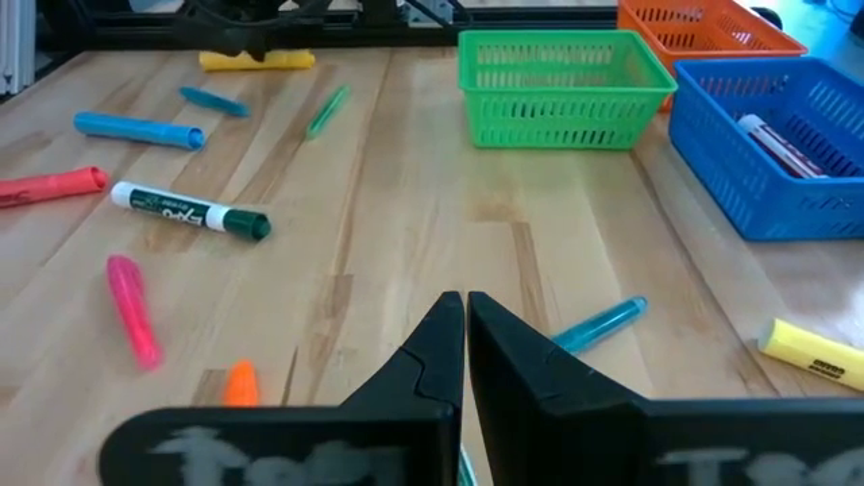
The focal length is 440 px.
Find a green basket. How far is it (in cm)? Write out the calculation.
Position in the image: (581, 99)
Opposite edges: (463, 90), (674, 90)
Size in pixels = 674 - 463 = 211 px
Actual size ~ 14.3 cm
Depth = focal length * actual size / size in pixels = 440 * 14.3 / 211 = 29.8 cm
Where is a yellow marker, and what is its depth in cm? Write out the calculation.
Position in the image: (824, 357)
Opposite edges: (809, 370), (821, 337)
Size in pixels = sqrt((821 - 809)**2 + (370 - 337)**2) = 35 px
Actual size ~ 1.6 cm
Depth = focal length * actual size / size in pixels = 440 * 1.6 / 35 = 20.1 cm
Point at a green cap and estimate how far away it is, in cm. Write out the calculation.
Position in the image: (245, 223)
Opposite edges: (225, 217), (270, 230)
Size in pixels = sqrt((270 - 225)**2 + (230 - 217)**2) = 47 px
Actual size ~ 2.9 cm
Depth = focal length * actual size / size in pixels = 440 * 2.9 / 47 = 27.1 cm
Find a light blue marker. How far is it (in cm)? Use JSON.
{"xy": [95, 123], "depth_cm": 36.9}
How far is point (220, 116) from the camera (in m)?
0.401
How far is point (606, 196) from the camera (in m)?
0.308
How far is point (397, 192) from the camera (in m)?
0.316
